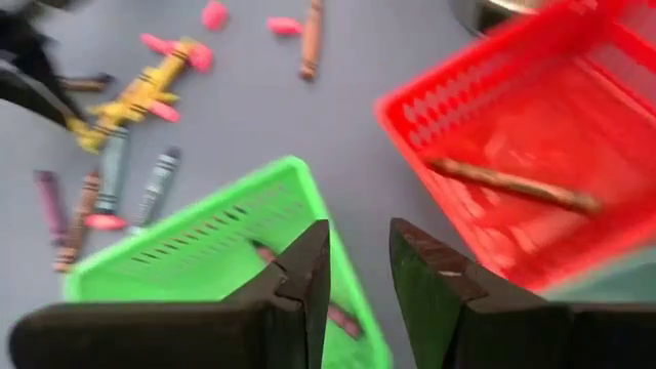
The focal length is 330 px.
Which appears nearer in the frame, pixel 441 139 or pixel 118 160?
pixel 441 139

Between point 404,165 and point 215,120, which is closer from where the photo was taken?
point 404,165

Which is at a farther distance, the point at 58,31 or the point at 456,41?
the point at 58,31

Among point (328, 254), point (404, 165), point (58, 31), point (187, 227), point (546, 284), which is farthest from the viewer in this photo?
point (58, 31)

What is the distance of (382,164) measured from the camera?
22.4 centimetres

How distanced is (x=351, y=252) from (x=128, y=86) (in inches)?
10.75

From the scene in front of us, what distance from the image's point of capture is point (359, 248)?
0.208 m

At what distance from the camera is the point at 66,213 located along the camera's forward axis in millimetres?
284

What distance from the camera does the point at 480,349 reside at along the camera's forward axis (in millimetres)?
54

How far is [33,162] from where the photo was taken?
0.319m

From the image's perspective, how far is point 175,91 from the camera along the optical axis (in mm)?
301

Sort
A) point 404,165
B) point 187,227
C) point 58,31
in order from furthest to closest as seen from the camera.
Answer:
point 58,31
point 404,165
point 187,227

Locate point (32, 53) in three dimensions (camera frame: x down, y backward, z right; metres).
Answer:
(-0.107, -0.272, -0.242)

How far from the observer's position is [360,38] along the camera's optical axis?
0.874 ft

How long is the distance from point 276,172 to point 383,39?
153 millimetres

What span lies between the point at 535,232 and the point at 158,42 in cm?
35.0

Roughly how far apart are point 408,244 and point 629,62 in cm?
20.0

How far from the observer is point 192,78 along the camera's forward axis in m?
0.301

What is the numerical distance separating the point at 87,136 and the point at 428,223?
307 mm

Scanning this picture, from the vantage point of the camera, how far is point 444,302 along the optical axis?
0.218ft

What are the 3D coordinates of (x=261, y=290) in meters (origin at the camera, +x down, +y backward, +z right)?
(0.020, -0.062, -0.012)

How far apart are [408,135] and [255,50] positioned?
0.567 ft

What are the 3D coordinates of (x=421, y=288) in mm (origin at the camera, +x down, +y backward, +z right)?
(24, -78, 22)
